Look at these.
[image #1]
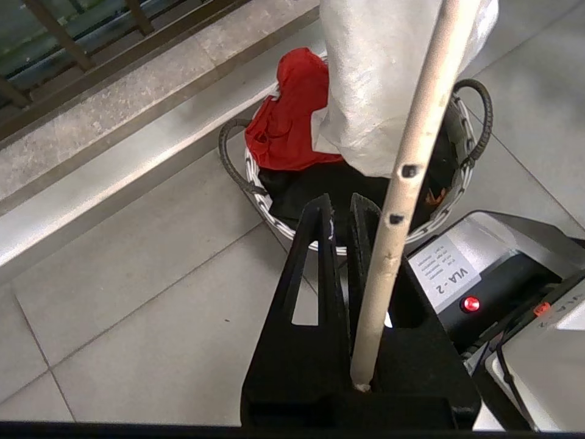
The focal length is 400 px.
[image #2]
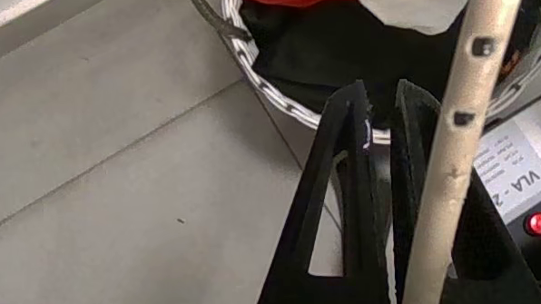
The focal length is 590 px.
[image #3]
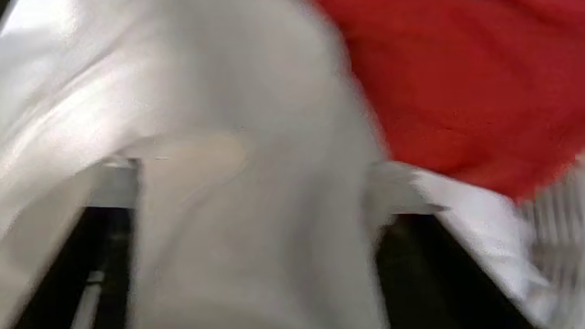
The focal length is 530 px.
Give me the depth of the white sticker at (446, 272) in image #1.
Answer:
0.666 metres
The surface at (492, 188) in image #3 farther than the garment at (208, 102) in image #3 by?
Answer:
0.091 metres
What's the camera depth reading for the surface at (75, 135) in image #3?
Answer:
0.144 metres
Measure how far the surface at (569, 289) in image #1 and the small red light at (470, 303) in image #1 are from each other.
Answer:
0.207 metres
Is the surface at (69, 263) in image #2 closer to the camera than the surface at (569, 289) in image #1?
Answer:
No
